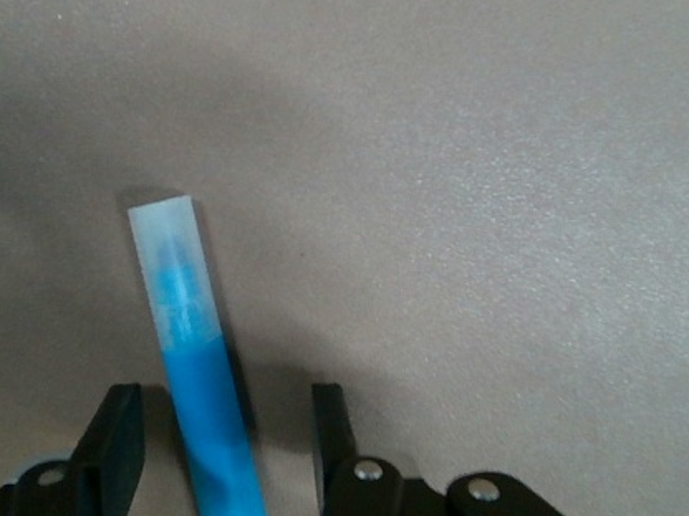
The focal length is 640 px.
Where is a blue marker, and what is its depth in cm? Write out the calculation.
Pixel: (224, 480)
Endpoints: (175, 400), (233, 386)
Apparent span = √((233 - 175)² + (400 - 386)²) = 60 px
Actual span ≈ 1.4 cm
Distance = focal length × actual span / apparent span = 640 × 1.4 / 60 = 14.9 cm
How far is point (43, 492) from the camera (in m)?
0.111
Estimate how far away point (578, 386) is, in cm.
15.3
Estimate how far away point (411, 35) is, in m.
0.153
